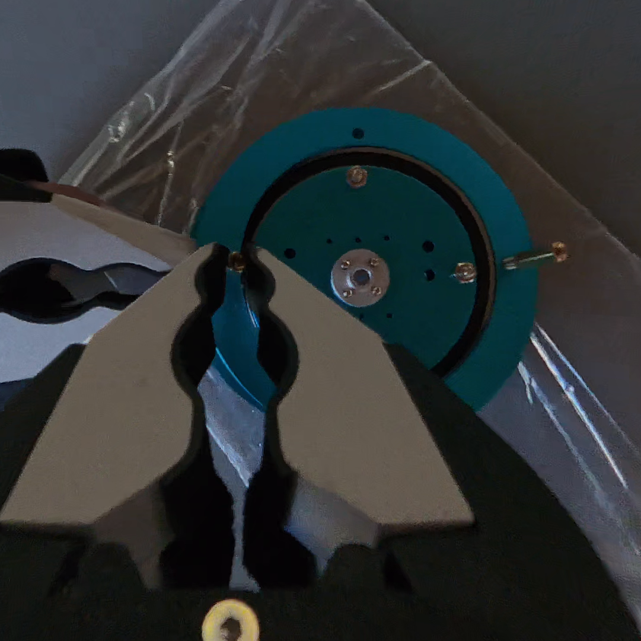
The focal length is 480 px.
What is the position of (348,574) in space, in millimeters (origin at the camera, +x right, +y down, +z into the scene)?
(2, 30, 60)

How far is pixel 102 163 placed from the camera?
238mm

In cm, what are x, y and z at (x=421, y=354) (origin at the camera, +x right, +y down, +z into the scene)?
(3.1, 1.1, 17.4)

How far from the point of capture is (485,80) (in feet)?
0.669

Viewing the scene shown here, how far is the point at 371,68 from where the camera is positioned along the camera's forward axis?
0.697 ft

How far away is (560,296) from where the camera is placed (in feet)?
0.646

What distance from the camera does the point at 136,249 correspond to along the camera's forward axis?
147mm

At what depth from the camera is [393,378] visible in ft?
0.300

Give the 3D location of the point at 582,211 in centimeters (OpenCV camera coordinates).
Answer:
(9.3, -4.2, 19.6)

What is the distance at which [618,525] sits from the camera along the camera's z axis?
0.628ft

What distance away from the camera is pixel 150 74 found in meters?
0.234

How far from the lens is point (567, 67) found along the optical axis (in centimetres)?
19.9
